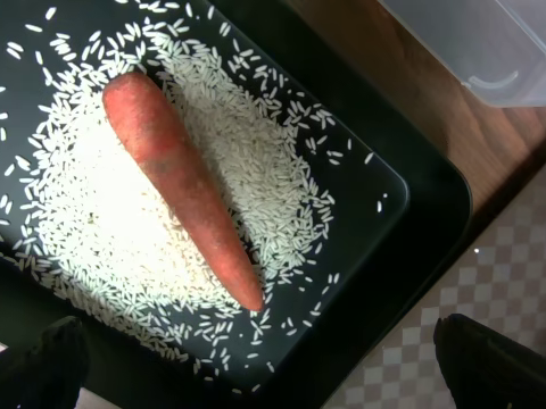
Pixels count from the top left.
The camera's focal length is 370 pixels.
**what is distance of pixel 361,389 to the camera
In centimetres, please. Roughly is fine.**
24 cm

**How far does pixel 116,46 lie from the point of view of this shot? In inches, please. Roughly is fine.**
7 in

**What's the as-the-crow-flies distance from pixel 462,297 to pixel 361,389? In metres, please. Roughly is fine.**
0.09 m

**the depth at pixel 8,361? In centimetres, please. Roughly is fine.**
7 cm

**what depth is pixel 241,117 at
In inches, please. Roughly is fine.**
8 in

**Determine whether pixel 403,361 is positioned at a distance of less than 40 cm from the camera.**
Yes

